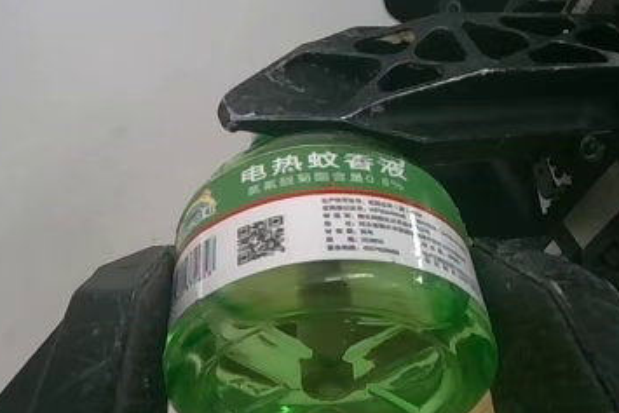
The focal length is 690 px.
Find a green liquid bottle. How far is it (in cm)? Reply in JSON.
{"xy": [325, 314], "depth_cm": 7.6}
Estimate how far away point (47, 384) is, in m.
0.066
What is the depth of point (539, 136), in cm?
10.8
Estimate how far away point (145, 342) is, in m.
0.076
